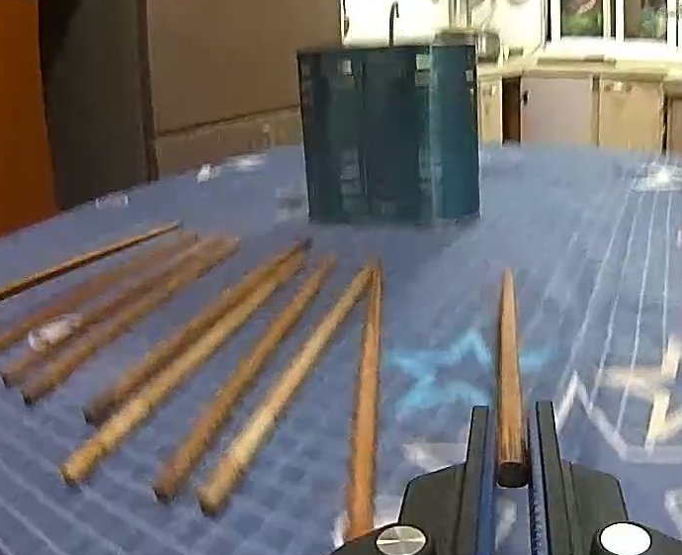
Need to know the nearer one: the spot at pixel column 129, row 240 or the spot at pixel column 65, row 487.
It's the spot at pixel column 65, row 487.
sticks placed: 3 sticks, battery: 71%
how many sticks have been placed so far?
3 sticks
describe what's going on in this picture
a black gripper is reaching over a blue patterned surface, with a thin stick lined up between its jaws. more sticks are laid out to the left, and a dark teal container stands behind them. cabinets and a window are visible in the background.
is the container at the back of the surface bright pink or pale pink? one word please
teal
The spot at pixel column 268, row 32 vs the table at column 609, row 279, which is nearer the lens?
That's the table at column 609, row 279.
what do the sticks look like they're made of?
they look like they're made of wood.
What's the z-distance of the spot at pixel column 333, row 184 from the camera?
Around 478 mm.
